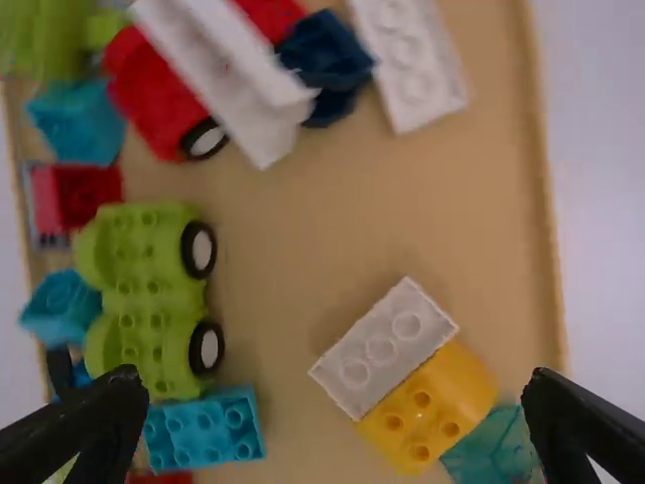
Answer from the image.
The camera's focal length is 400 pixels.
A point further along the ray from the red block at 71,192 past the black wheel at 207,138 lies on which side of the black wheel, right or left?
a) left
b) right
Answer: b
If a curtain were drawn across the photo starting from the right edge, would the red block at 71,192 be hidden before the centre is?
a) yes
b) no
Answer: b
Which direction word would mislead someone about where the black wheel is relative to the white block at 401,332, right or left?
a) right
b) left
Answer: a
